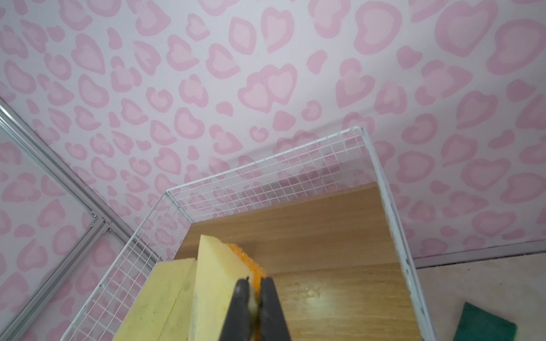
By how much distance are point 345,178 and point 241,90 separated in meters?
0.28

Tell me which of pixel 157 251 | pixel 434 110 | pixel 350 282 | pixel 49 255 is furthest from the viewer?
pixel 157 251

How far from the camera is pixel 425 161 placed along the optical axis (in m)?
0.51

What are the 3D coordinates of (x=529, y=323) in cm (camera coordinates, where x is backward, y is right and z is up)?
(-48.8, 43.8, -24.3)

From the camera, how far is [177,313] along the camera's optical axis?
25.4 cm

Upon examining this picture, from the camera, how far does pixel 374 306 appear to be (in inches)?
7.97

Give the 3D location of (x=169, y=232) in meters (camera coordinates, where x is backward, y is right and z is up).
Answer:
(-0.740, -0.316, -0.173)

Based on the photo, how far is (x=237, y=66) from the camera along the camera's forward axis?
44.2cm

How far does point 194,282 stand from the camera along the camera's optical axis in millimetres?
273

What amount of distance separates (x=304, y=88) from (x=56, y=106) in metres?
0.57

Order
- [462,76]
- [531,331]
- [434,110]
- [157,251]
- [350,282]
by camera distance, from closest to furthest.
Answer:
[350,282] → [462,76] → [434,110] → [531,331] → [157,251]

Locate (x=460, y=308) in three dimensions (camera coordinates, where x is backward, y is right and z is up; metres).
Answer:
(-0.540, 0.363, -0.249)

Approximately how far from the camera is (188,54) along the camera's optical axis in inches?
17.27

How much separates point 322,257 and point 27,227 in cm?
69.8

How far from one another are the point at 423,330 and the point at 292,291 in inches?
3.96

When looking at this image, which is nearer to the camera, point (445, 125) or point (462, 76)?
point (462, 76)

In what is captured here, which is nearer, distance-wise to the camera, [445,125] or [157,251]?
[445,125]

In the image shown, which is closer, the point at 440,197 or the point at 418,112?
the point at 418,112

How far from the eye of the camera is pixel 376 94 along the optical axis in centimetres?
44.3

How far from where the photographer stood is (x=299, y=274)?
0.818 ft

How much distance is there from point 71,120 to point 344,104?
24.44 inches

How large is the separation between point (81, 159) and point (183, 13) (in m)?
0.47

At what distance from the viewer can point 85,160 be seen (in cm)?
61.3
